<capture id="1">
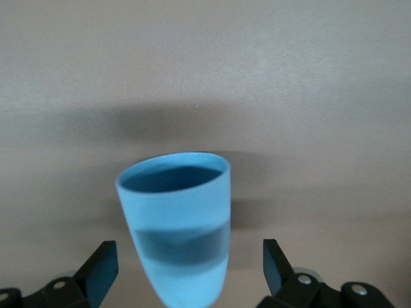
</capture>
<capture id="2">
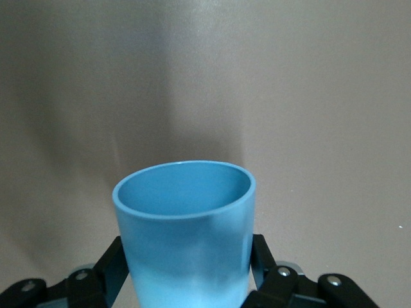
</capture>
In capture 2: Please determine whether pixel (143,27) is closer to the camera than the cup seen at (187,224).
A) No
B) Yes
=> A)
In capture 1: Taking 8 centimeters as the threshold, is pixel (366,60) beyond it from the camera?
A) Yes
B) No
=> A)
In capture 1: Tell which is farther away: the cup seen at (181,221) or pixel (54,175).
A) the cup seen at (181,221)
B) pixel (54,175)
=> B)
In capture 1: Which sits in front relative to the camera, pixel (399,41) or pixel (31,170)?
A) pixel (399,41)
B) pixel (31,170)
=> A)
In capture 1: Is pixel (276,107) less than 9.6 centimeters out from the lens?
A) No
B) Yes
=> A)
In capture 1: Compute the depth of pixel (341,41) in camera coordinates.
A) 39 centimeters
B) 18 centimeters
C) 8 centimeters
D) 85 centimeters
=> B)
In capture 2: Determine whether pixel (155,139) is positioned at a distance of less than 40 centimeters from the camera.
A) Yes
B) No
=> A)
